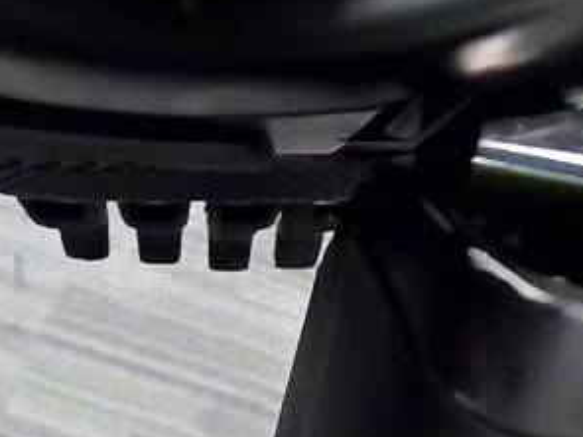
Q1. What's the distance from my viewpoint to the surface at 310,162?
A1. It's roughly 7.0 cm from the lens.

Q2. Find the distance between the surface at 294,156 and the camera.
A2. I'd say 6.9 cm.

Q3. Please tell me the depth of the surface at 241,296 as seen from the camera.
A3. It's about 64.7 cm away.

